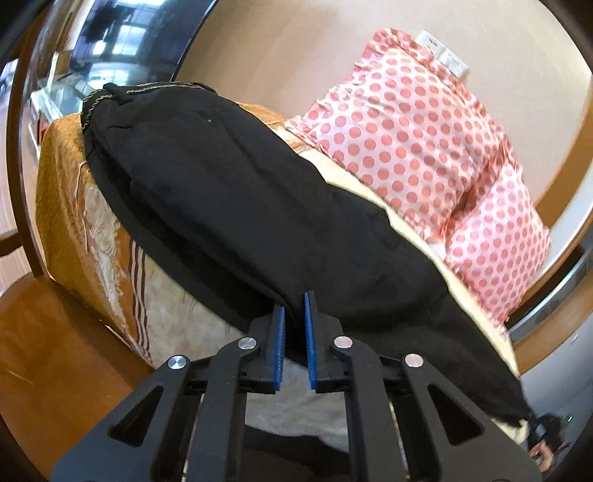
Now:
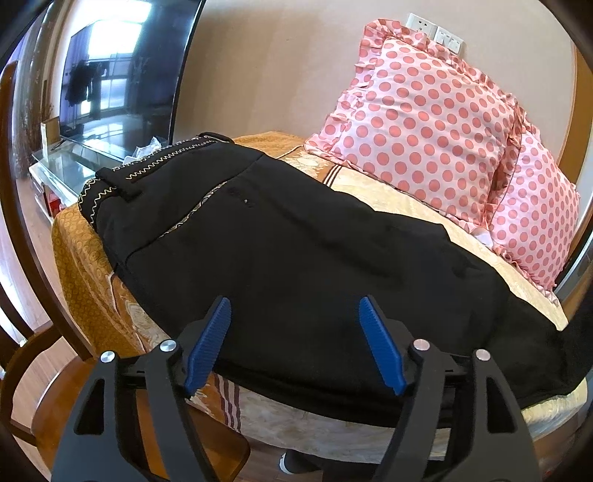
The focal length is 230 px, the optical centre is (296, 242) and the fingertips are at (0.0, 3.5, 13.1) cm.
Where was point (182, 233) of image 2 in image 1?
[152, 125]
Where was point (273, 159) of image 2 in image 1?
[245, 111]
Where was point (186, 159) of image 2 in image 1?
[173, 89]
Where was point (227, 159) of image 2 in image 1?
[206, 98]
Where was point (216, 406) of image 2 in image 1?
[129, 311]
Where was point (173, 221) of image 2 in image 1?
[148, 119]
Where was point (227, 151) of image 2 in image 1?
[209, 94]
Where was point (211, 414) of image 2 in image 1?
[126, 326]
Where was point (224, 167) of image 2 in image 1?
[202, 101]
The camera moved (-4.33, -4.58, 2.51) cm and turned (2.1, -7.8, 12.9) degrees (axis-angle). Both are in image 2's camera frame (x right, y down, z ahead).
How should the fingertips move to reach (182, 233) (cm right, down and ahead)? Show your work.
In image 1: (152, 125)
Lens distortion: too large to triangulate
Estimated depth ≈ 13.6 cm
Right of the camera ≈ -7.4 cm
Down from the camera ≈ -0.6 cm
Offset = (right, down, depth) − fingertips = (-7.4, -0.6, 13.6) − (0.0, 3.5, 13.1) = (-7.4, -4.1, 0.5) cm
Between the fingers? no
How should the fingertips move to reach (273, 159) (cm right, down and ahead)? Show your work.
In image 1: (245, 111)
Lens distortion: too large to triangulate
Estimated depth ≈ 23.6 cm
Right of the camera ≈ -2.4 cm
Down from the camera ≈ -8.9 cm
Offset = (right, down, depth) − fingertips = (-2.4, -8.9, 23.6) − (0.0, 3.5, 13.1) = (-2.4, -12.4, 10.5) cm
Between the fingers? no
